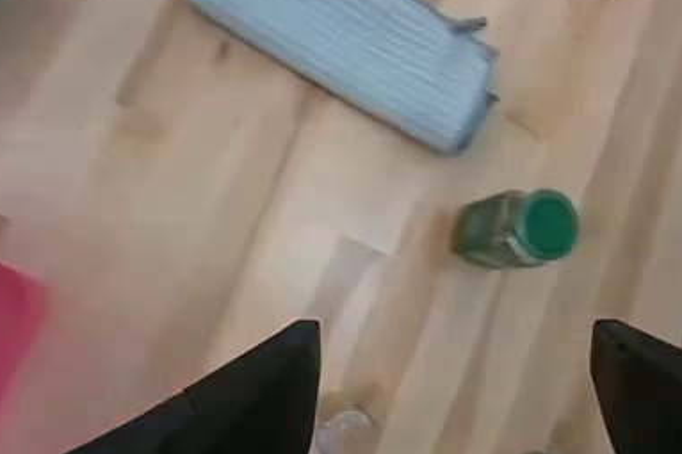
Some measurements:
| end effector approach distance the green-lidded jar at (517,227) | 9.3 in. |
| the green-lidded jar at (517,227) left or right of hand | Right. |
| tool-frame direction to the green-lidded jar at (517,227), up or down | Down. |
